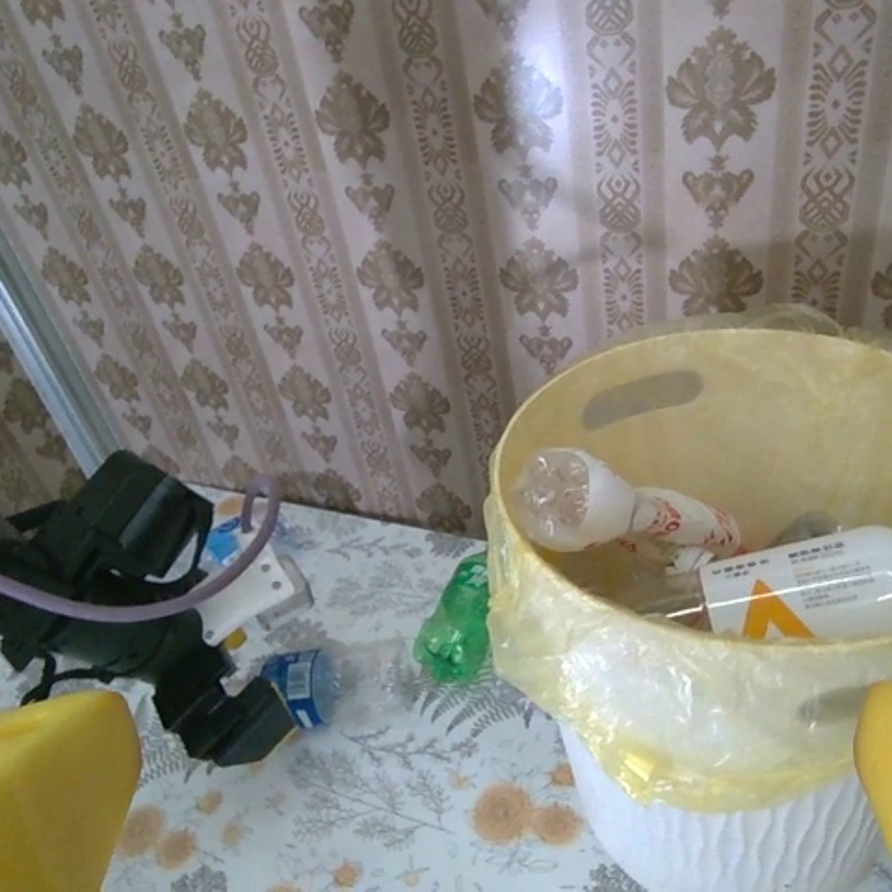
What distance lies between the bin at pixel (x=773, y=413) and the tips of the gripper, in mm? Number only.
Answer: 445
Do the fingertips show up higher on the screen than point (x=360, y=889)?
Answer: yes
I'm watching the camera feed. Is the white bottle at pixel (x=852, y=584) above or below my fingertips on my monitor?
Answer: above
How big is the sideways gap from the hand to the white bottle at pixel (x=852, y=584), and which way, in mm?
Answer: 171 to the right
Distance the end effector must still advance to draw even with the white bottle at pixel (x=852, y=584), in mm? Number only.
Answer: 208
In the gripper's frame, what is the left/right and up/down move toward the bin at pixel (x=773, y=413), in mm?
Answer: 195 to the right and 116 down
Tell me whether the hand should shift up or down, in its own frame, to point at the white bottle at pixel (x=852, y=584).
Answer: down
